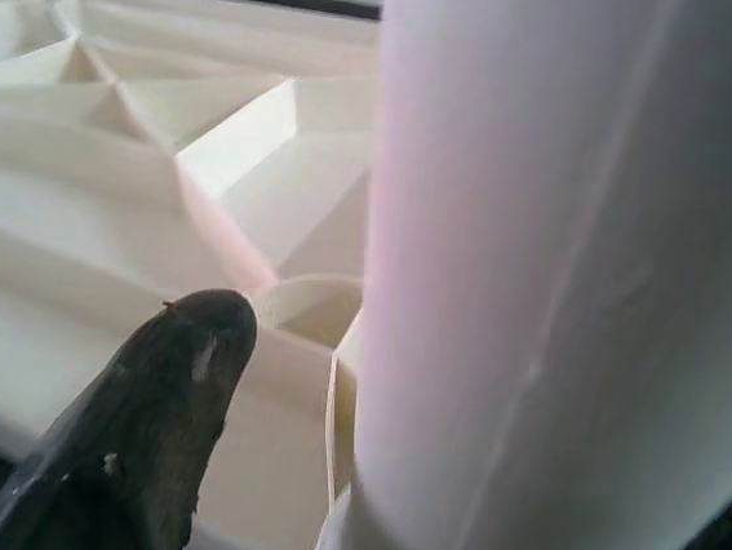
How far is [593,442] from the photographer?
0.046 m

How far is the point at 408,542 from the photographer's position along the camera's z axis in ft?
0.202

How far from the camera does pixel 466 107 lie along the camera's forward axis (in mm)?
36

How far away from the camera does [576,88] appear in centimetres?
3.3

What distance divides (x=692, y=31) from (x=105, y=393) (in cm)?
6.7

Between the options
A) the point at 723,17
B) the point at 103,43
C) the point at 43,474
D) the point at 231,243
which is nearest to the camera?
the point at 723,17

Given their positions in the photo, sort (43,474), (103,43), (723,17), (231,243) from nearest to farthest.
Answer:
(723,17) → (43,474) → (231,243) → (103,43)

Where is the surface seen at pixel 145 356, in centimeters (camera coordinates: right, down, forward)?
(-2.9, 1.1, 6.8)

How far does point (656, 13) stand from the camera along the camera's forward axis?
30 mm

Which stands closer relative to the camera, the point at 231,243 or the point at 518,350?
the point at 518,350

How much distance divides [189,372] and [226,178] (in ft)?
0.568

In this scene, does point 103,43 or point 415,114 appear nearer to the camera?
point 415,114

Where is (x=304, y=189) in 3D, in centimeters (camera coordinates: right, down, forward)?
(-2.8, -3.9, 23.6)

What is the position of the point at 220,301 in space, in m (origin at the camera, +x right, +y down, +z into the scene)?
(-0.024, 0.004, 0.086)

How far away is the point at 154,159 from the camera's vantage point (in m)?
0.243

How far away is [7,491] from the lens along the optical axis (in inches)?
2.20

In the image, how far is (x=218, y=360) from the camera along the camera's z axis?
75 millimetres

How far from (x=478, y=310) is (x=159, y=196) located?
0.214m

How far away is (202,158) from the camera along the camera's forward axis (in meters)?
0.231

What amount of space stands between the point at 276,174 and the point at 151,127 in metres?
0.070

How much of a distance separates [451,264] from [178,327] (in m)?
0.048

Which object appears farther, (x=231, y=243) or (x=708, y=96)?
(x=231, y=243)
